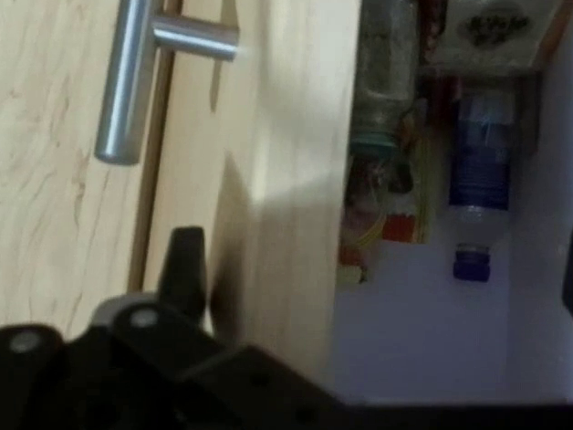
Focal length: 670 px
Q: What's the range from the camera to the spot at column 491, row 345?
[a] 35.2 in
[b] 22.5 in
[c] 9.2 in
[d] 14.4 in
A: [b]
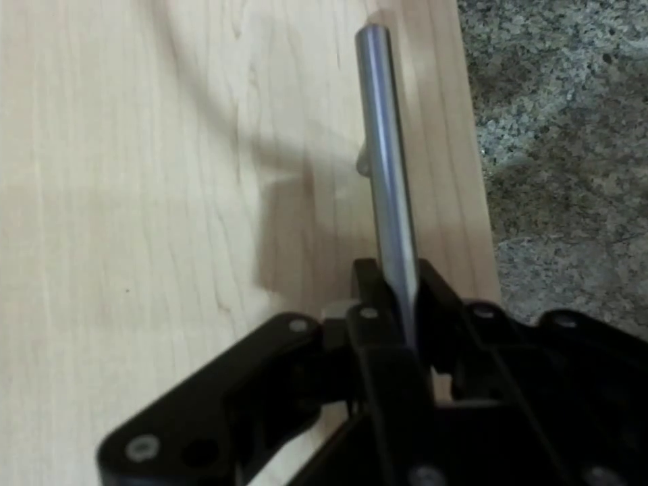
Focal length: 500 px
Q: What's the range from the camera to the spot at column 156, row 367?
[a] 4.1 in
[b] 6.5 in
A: [b]
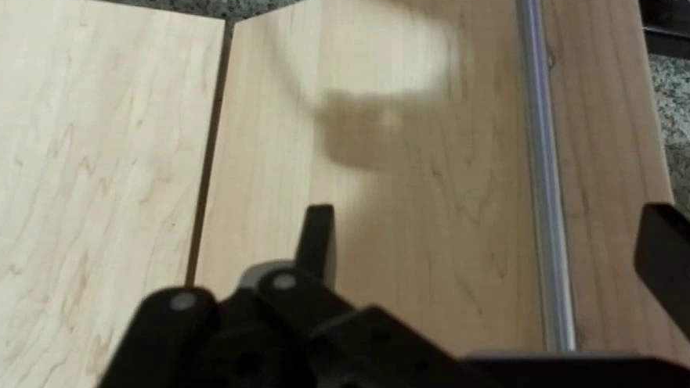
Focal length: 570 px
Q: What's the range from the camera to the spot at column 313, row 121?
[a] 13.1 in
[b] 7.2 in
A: [a]
